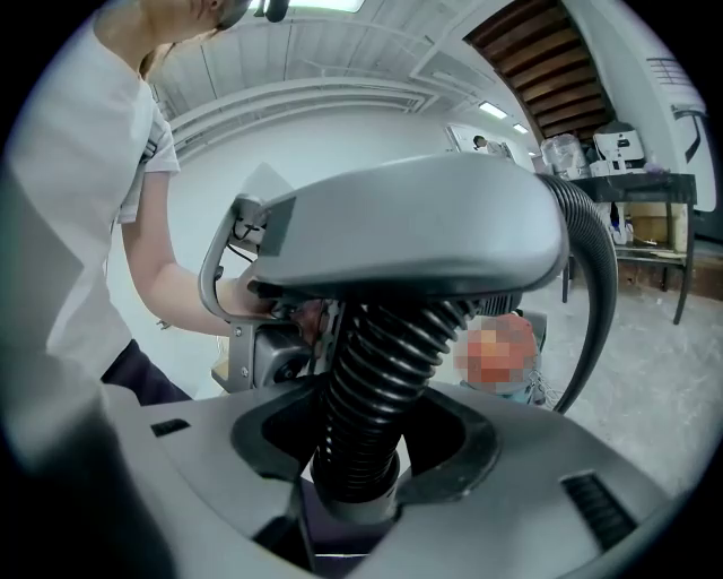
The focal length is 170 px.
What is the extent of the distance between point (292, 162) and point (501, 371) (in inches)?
87.83

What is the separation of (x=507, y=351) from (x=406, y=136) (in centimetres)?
278.1

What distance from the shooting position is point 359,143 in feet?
5.47

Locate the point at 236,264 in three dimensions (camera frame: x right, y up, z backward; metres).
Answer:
(-1.076, 0.232, -1.236)

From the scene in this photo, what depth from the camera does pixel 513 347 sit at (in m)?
0.43

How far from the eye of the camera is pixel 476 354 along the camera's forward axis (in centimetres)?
50.7

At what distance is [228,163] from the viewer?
1.21 m

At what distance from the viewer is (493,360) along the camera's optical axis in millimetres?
449

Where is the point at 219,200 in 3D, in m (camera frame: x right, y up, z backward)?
(-1.398, 0.879, -1.241)

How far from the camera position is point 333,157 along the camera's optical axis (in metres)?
1.59

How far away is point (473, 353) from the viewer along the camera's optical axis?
1.697ft

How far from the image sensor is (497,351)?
1.496 feet

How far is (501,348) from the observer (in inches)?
17.86

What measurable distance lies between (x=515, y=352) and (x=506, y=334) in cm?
7.2

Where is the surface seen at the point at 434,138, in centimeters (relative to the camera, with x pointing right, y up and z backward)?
(111.6, 243.7, -206.0)
